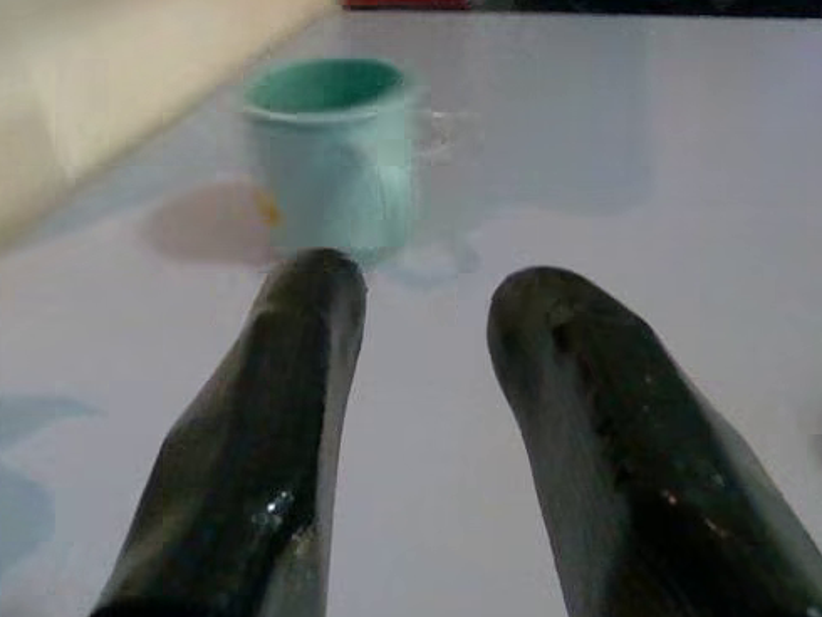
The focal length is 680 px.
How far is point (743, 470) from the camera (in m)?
0.060
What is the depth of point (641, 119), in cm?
44.8
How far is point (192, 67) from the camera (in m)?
0.516
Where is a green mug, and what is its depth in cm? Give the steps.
Position in the image: (331, 146)
Edge pixels: (254, 161), (415, 161)
Size in the image = 415 - 254 = 161 px
True size ≈ 7.3 cm
Distance = focal length × true size / size in the image = 680 × 7.3 / 161 = 30.8 cm
